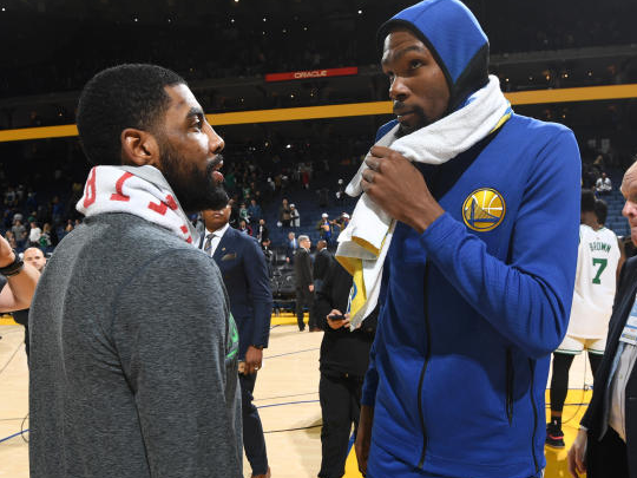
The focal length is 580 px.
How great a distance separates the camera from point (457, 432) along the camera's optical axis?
1425mm

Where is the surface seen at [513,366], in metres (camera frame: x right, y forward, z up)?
(0.49, 1.44, -0.32)

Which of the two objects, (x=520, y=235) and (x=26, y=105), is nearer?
(x=520, y=235)

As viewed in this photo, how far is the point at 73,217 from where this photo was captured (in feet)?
78.5

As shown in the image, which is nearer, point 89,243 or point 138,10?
point 89,243

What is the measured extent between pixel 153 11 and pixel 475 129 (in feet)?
89.1

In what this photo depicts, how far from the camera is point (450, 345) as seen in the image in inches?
57.3

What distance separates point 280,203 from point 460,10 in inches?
910

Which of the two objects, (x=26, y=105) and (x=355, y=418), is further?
(x=26, y=105)

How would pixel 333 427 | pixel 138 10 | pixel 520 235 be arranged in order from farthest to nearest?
pixel 138 10 → pixel 333 427 → pixel 520 235

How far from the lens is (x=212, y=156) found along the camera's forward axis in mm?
1239

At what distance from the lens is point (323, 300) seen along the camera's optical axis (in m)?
4.33

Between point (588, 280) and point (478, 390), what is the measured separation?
3706mm

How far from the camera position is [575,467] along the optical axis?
7.43 feet

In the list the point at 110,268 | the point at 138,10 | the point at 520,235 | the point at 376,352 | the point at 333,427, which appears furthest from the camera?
the point at 138,10

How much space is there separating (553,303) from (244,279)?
3.19 m

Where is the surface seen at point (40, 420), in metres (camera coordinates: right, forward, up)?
(-0.52, 1.07, -0.34)

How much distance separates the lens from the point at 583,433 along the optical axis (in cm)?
229

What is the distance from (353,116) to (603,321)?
936 inches

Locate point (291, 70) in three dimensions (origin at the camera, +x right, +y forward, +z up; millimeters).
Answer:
(-1210, 27830, 7744)

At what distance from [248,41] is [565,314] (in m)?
30.7

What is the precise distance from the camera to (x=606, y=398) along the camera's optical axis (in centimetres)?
201

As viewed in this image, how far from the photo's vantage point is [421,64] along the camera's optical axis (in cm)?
153
